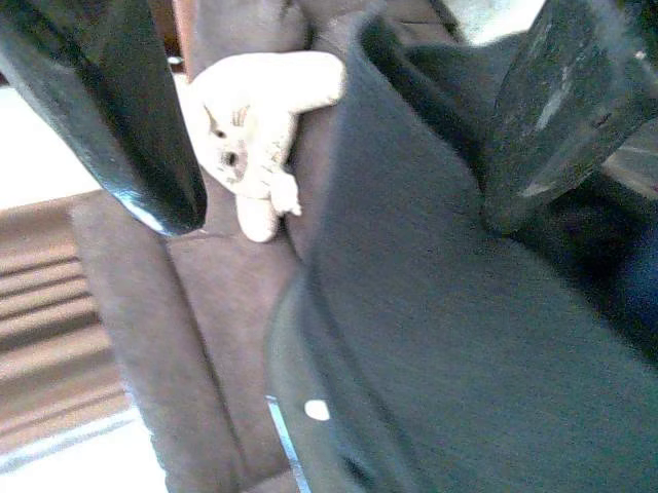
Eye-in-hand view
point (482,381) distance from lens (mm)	100
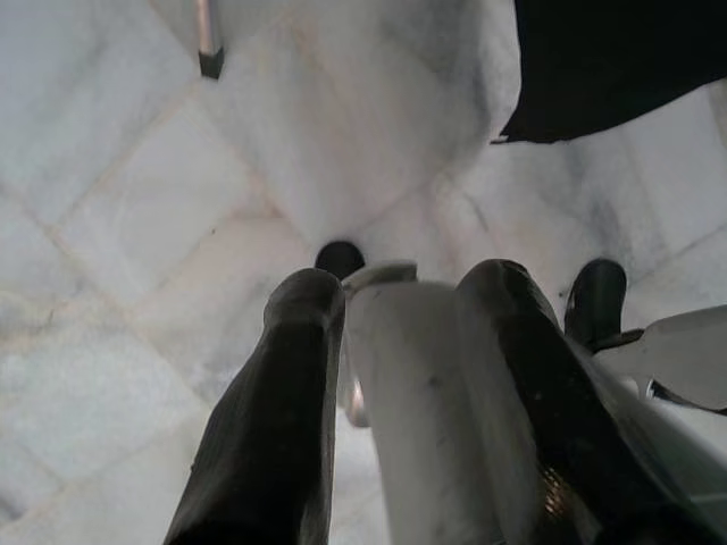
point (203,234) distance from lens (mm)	573
